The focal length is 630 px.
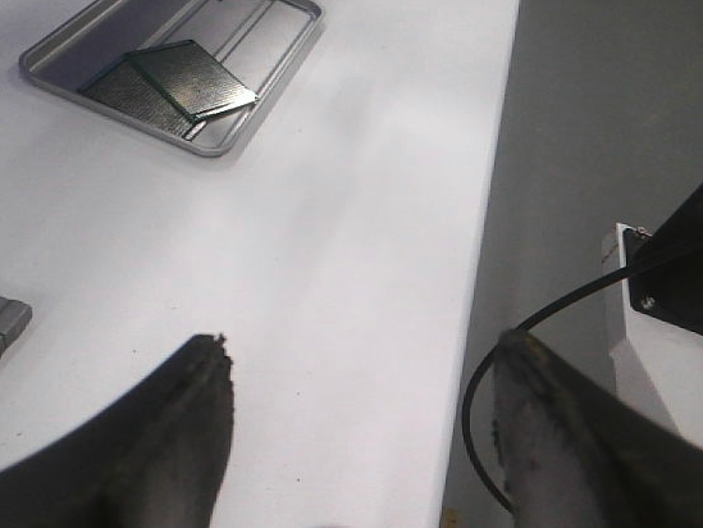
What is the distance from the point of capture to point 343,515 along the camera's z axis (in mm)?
297

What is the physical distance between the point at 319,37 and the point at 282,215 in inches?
8.68

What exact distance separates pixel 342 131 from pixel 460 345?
0.189 m

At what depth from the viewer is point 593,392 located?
3.67 inches

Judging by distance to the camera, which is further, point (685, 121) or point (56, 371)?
point (685, 121)

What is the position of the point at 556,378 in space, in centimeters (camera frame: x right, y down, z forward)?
(3.2, 1.8, 9.8)

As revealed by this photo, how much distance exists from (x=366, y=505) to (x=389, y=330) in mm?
101

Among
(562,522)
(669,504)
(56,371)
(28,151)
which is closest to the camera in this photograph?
(669,504)

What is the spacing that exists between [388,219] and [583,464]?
34.7 cm

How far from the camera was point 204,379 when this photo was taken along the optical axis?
10.1cm

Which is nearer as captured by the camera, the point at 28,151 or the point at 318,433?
the point at 318,433

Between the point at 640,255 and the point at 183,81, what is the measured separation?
353 millimetres

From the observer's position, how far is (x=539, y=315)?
15.20 inches

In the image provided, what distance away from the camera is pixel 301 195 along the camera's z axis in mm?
416

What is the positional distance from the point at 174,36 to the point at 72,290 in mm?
242

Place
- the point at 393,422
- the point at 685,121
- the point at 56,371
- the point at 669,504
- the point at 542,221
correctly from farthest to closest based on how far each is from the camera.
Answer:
the point at 685,121 > the point at 542,221 > the point at 393,422 > the point at 56,371 > the point at 669,504

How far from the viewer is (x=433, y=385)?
0.355 m

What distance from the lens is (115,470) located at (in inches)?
2.84

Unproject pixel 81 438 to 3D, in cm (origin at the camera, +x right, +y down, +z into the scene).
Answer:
(-3.3, 2.1, 7.9)

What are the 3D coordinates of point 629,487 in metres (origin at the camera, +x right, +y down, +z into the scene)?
(0.032, 0.025, 0.073)

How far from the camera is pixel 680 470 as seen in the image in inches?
2.86

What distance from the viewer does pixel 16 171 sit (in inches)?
14.20

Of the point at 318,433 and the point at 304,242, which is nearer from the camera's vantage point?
the point at 318,433
